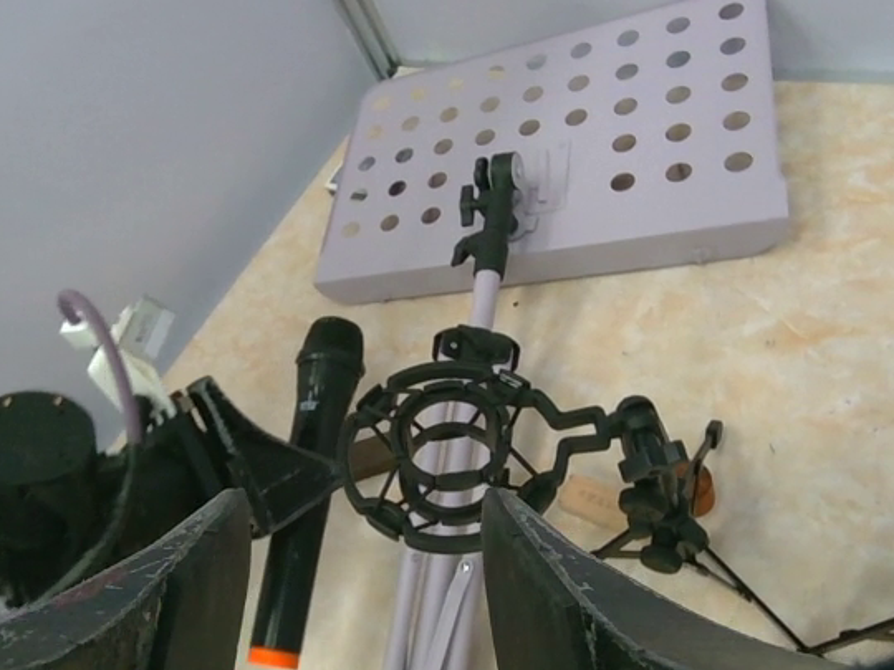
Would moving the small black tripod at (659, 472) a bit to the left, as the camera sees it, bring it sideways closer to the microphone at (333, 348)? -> Yes.
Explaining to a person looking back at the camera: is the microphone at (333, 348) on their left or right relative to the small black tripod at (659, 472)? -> Right.
